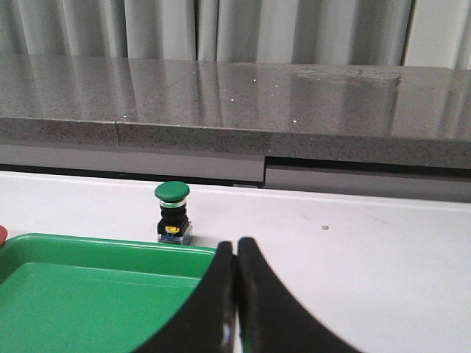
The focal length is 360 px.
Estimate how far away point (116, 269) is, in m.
0.39
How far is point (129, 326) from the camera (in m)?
0.32
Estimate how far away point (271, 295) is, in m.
0.08
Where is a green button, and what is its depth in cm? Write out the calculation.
Position in the image: (171, 191)
Edge pixels: (155, 191), (189, 191)
Apparent size = 189 - 155 = 34 px
Real size: about 3.6 cm
Distance from the camera = focal length * real size / apparent size = 360 * 3.6 / 34 = 38.1 cm
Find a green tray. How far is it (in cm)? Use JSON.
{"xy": [77, 294], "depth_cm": 35.6}
